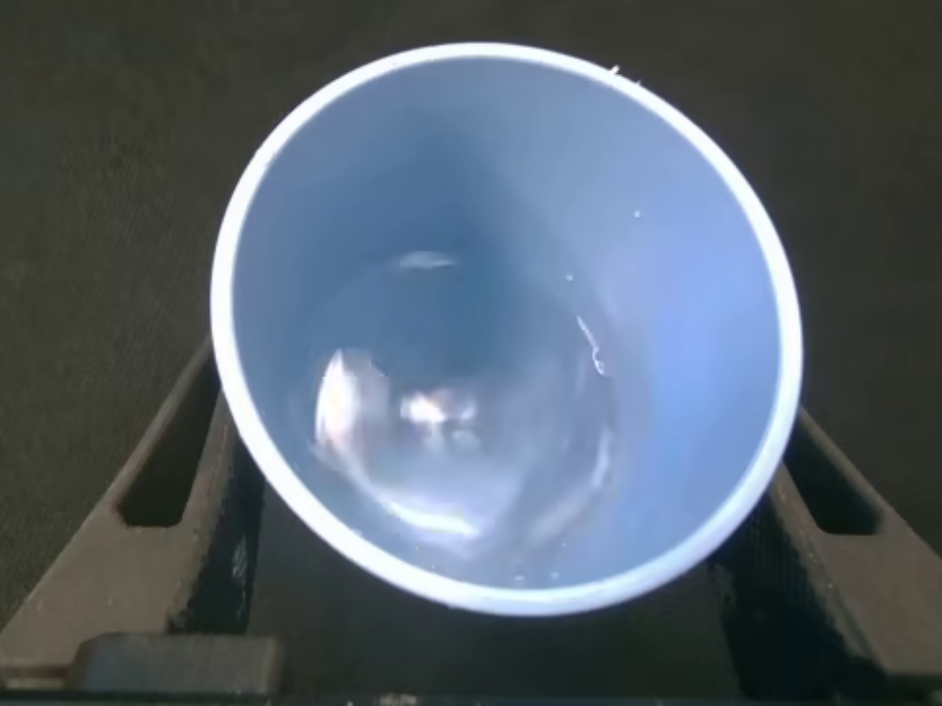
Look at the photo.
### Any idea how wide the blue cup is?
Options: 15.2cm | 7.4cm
7.4cm

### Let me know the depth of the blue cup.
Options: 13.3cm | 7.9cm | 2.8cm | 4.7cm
13.3cm

